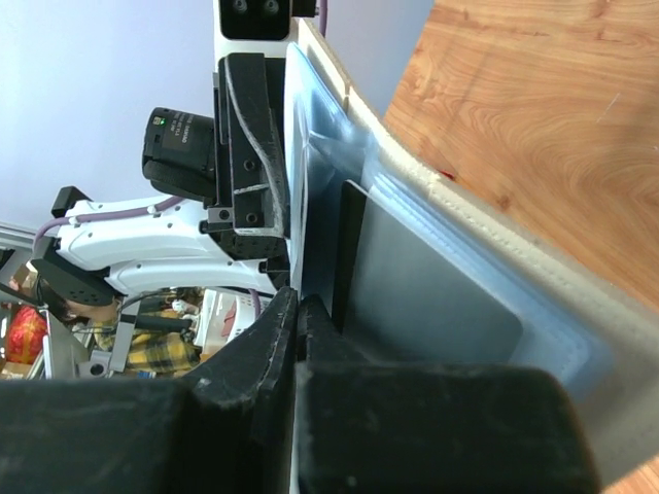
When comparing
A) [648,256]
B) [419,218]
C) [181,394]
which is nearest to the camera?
[181,394]

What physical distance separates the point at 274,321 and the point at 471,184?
370 millimetres

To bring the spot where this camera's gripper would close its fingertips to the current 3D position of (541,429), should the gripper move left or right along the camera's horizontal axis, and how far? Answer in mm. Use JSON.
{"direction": "right", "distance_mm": 25}

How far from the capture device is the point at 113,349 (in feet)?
2.777

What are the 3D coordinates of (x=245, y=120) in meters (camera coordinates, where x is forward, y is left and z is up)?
(0.224, 0.043, 0.064)

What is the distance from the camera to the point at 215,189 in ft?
1.135

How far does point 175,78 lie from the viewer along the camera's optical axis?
0.659m

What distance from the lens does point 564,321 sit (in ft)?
0.247

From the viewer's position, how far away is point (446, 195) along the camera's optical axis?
8.9 cm

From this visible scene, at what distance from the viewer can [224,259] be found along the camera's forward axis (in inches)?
17.64

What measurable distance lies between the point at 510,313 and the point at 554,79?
352mm

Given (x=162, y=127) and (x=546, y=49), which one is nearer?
(x=162, y=127)

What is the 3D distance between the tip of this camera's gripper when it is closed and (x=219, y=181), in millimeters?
144

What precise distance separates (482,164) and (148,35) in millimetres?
505

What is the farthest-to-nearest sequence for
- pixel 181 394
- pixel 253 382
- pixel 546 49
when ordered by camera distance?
pixel 546 49 → pixel 253 382 → pixel 181 394

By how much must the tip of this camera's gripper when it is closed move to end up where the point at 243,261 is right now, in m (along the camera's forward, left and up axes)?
(0.303, 0.079, 0.002)

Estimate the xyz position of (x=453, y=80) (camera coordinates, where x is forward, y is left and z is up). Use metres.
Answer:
(0.516, -0.144, 0.194)

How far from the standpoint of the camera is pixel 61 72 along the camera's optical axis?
628mm

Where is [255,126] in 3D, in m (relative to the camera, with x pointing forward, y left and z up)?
(0.223, 0.037, 0.061)

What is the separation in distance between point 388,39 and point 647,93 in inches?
18.05

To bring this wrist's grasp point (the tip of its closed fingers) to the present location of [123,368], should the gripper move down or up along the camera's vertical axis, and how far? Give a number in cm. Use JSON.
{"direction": "down", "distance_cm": 22.3}

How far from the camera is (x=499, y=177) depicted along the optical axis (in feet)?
1.315

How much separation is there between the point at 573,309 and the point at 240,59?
0.717 feet

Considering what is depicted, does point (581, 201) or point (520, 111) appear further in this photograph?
point (520, 111)

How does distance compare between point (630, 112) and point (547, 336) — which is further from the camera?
point (630, 112)

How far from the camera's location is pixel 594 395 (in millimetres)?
74

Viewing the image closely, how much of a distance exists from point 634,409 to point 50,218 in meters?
0.848
